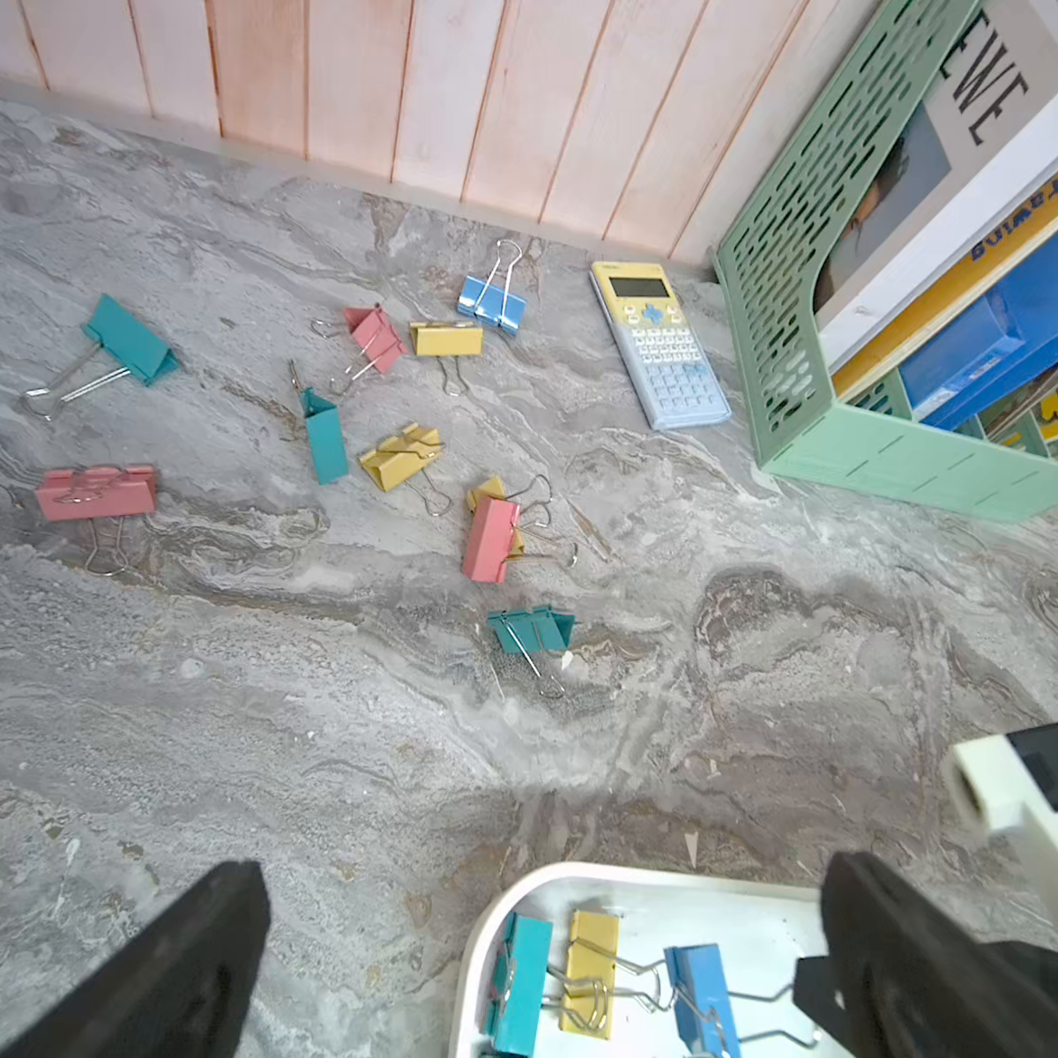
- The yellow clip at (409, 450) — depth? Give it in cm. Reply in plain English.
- 38.5 cm, roughly.
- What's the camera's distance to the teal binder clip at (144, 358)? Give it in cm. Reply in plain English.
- 36.3 cm, roughly.
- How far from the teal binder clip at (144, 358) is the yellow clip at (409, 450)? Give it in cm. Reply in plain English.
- 16.6 cm
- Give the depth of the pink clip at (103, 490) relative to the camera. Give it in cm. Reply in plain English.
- Depth: 31.7 cm.
